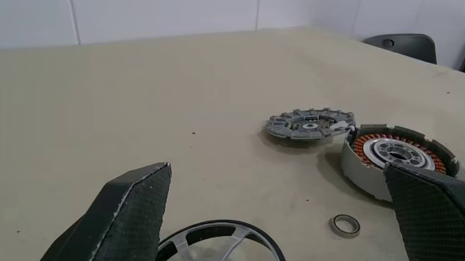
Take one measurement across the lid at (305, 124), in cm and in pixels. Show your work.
Physical size: about 8.7 cm
Opposite edges: (267, 124), (355, 124)
Apparent size = 355 - 267 = 88 px
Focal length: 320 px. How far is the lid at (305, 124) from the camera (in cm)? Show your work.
Distance from the camera = focal length * physical size / apparent size = 320 * 8.7 / 88 = 31.6 cm
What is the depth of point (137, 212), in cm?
7.5
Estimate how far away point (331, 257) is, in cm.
19.2
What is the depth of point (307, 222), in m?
0.217
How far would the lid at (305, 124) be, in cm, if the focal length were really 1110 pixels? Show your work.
Distance from the camera = focal length * physical size / apparent size = 1110 * 8.7 / 88 = 109.7 cm
